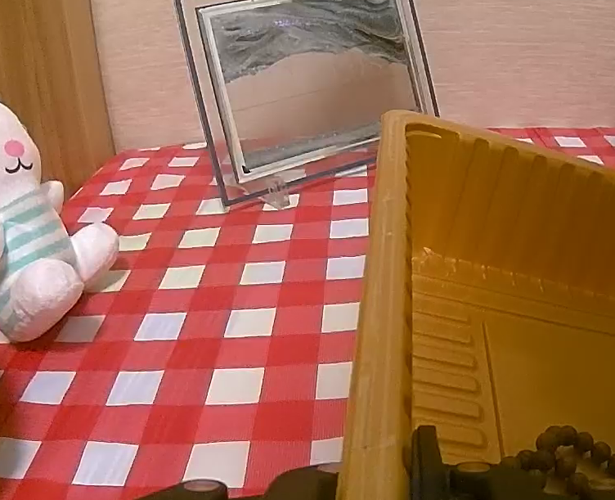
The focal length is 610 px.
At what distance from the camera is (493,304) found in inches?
11.03

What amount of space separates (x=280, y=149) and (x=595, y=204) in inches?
10.91

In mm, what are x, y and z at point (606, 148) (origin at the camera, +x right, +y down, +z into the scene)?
(290, -105, 544)

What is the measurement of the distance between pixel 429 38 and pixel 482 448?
483 mm

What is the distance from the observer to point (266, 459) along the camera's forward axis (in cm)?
26.1

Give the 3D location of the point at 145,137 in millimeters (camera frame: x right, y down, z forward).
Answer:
(-187, -129, 673)

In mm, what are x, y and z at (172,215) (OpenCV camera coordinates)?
(-112, -29, 496)

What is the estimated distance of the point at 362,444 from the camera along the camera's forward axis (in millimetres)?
111

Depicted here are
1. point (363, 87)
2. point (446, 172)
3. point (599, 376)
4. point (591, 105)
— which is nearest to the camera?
point (599, 376)

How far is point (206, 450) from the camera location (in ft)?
0.880

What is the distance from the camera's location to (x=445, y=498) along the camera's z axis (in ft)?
0.328

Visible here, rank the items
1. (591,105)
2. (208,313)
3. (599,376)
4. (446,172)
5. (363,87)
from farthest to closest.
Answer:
1. (591,105)
2. (363,87)
3. (208,313)
4. (446,172)
5. (599,376)

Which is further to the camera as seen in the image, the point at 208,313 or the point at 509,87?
the point at 509,87

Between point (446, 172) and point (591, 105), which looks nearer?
point (446, 172)

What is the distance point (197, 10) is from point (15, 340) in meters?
0.279

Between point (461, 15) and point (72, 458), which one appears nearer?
point (72, 458)

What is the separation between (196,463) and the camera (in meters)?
0.263

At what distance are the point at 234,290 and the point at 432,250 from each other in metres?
0.139

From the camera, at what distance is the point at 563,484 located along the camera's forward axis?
190mm

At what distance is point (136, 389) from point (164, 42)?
43.2 centimetres

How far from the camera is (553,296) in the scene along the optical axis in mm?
297

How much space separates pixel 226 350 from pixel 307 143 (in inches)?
9.18

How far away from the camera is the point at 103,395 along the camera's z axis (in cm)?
30.9
